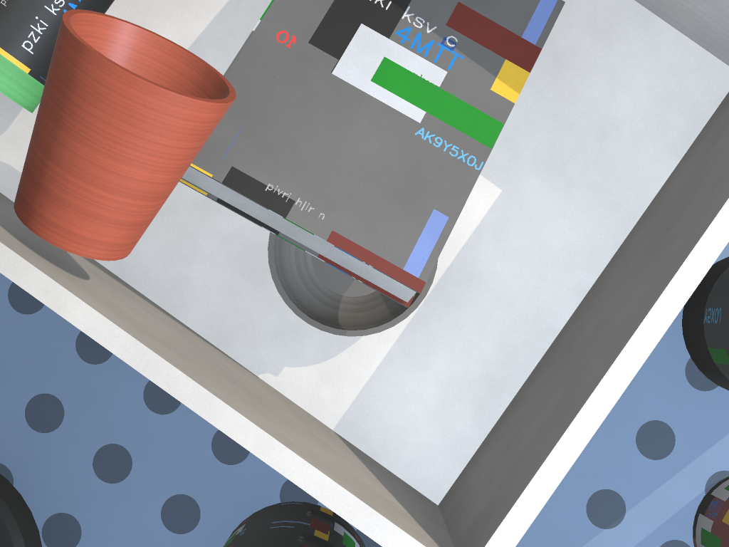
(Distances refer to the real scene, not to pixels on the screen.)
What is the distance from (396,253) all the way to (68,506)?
0.234 m

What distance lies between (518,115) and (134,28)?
21.6 cm

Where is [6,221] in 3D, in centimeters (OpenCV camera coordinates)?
(-16.1, -2.4, 52.2)

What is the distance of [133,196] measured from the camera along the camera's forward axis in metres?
0.472

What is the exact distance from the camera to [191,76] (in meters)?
0.509

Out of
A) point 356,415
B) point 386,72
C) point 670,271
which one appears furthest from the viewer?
point 356,415

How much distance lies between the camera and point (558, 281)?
0.615m

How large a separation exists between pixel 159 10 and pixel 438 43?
0.158 metres

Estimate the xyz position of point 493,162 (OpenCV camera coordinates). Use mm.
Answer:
(69, -59, 617)

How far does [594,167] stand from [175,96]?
0.259 metres

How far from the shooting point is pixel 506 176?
617mm

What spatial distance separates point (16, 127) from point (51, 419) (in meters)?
0.157

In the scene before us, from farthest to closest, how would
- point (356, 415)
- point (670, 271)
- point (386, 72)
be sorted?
1. point (356, 415)
2. point (386, 72)
3. point (670, 271)

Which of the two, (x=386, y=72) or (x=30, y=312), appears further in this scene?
(x=30, y=312)

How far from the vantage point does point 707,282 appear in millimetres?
592

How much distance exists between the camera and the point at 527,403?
56.1cm

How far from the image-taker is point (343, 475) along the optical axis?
0.477m

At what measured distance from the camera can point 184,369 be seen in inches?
18.05

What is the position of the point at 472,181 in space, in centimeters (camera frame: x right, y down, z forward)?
(5.1, -4.3, 54.6)

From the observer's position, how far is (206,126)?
471mm

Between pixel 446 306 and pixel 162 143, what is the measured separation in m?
0.209
